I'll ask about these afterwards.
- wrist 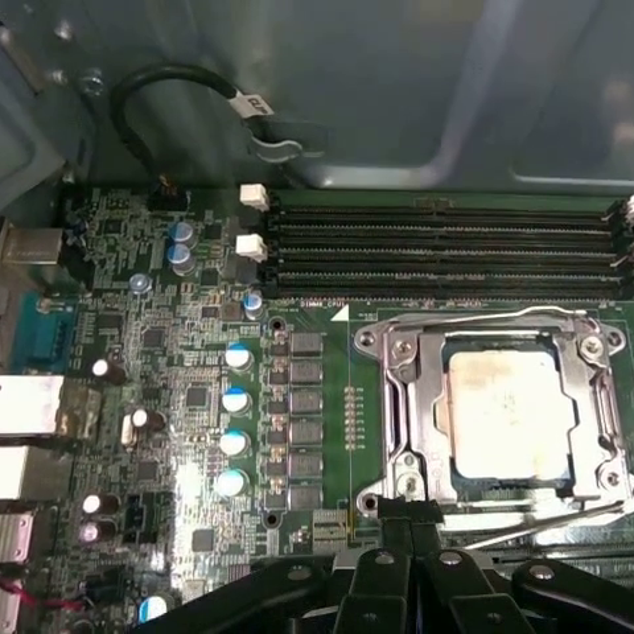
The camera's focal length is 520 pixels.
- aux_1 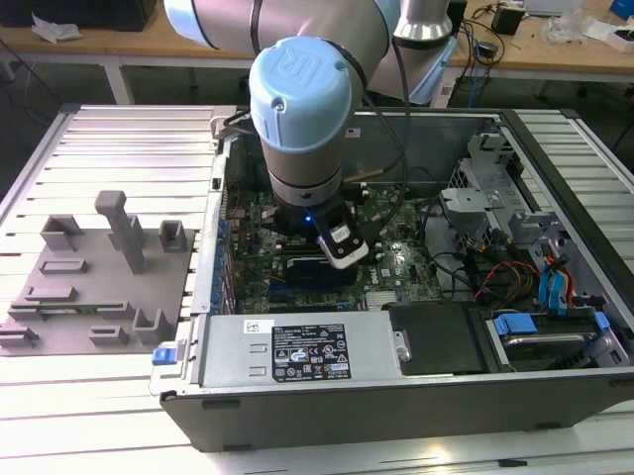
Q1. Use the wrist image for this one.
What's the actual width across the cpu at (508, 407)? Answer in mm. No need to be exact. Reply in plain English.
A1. Just about 50 mm.

